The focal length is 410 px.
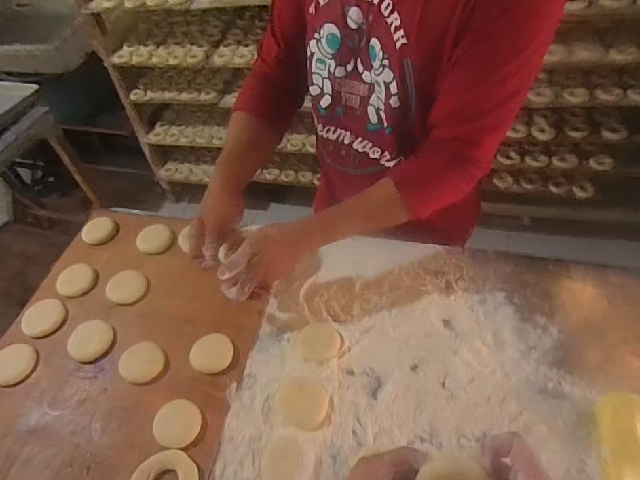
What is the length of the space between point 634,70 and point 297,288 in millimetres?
1302

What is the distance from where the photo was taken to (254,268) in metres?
0.60

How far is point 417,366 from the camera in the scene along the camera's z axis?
599mm

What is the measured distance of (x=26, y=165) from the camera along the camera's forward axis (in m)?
1.96

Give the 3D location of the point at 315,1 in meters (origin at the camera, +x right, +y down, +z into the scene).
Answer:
(-0.007, -0.368, 0.660)

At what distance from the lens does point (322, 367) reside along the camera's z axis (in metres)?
0.60

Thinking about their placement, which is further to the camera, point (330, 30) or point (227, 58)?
point (227, 58)

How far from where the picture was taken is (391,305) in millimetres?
665

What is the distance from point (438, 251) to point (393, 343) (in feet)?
0.67

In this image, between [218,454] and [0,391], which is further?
[0,391]

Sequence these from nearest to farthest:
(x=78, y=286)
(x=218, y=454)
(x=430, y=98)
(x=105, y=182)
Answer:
1. (x=218, y=454)
2. (x=430, y=98)
3. (x=78, y=286)
4. (x=105, y=182)

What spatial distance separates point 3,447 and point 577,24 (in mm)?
1657

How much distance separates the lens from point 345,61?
0.68m

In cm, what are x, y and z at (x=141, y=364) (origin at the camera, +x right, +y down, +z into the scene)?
(-27.3, 19.1, 60.9)

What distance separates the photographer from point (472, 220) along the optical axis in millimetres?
936

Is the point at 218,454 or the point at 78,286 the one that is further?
the point at 78,286

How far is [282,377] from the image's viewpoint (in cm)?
59.6

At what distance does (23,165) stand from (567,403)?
2.27 m

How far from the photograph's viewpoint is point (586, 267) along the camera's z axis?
2.307 feet

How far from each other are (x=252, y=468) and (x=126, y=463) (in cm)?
16.6

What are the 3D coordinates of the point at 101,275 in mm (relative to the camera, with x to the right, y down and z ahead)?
(-399, 65, 733)

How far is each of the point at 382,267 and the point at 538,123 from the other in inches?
45.75

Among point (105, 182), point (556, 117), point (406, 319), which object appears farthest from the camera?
point (105, 182)
